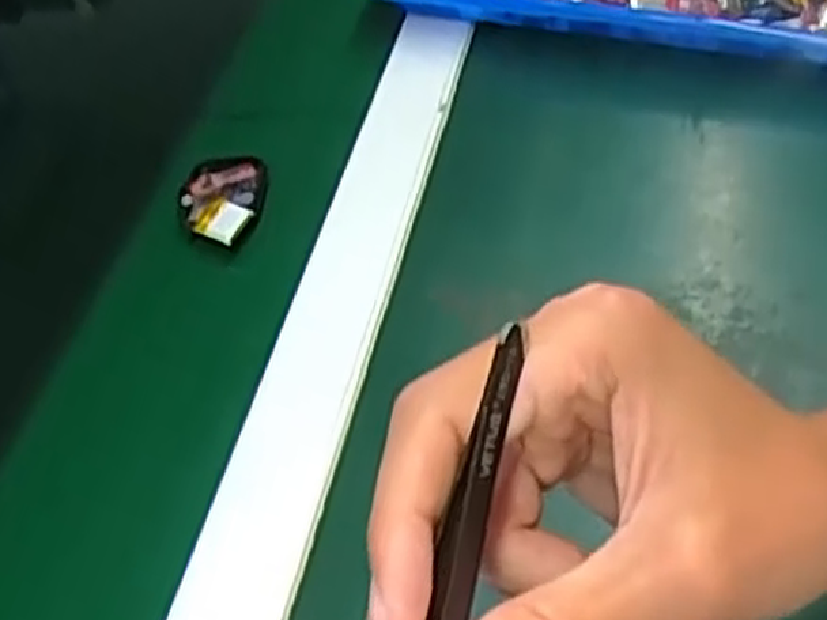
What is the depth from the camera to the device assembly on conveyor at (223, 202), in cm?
50.0
